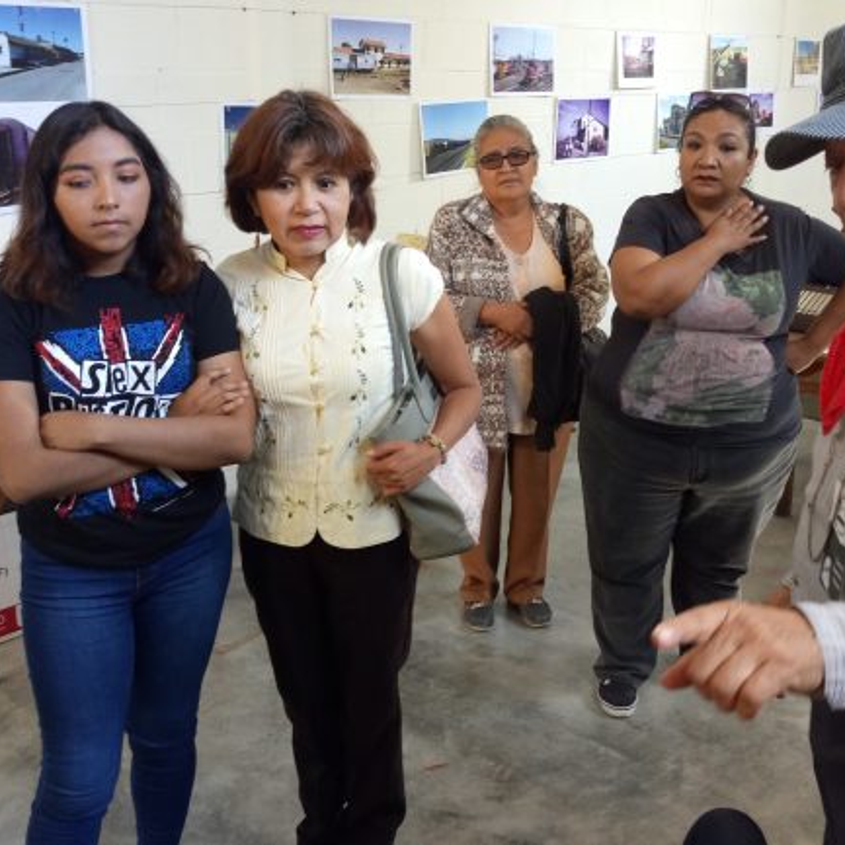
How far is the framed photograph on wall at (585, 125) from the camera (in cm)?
510.2
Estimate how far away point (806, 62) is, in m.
6.64
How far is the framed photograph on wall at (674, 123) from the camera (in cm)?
566.8
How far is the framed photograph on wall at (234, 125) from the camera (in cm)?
366.8
